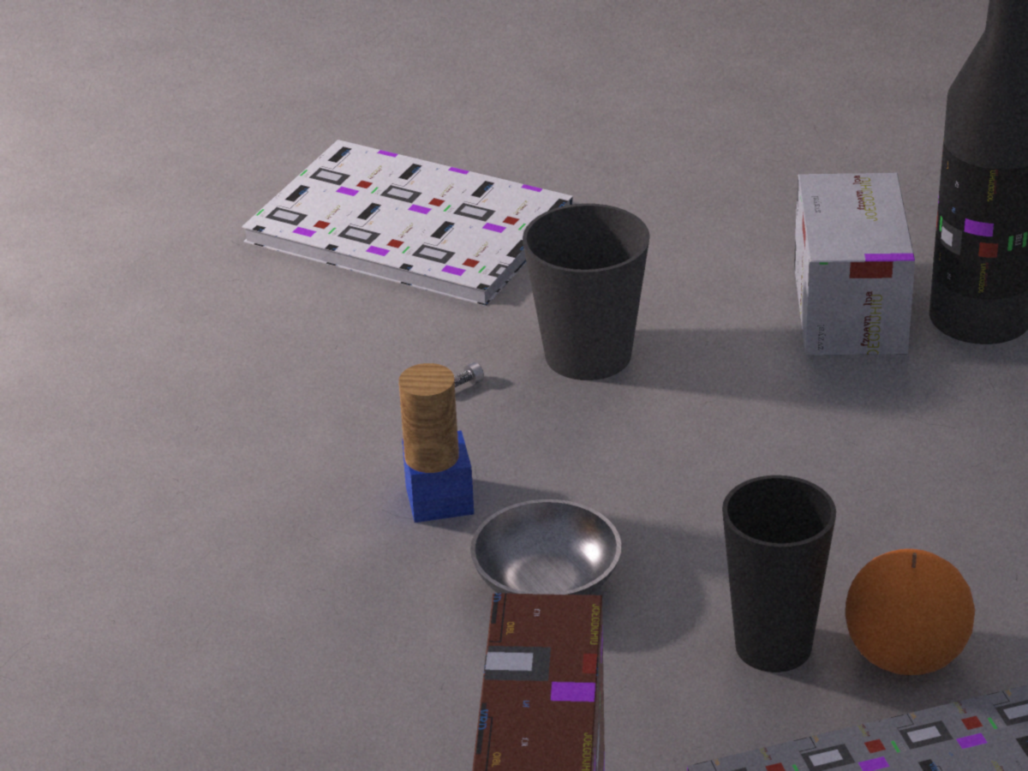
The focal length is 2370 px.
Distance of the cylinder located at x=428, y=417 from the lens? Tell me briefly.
5.1 feet, roughly.
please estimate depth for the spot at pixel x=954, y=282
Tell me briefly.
Around 5.7 feet.
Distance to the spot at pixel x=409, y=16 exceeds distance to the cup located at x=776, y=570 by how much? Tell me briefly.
The spot at pixel x=409, y=16 is 2.6 feet farther back.
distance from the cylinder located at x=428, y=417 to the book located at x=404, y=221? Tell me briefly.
Somewhere around 1.2 feet.
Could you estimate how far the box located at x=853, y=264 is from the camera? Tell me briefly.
5.6 feet, roughly.
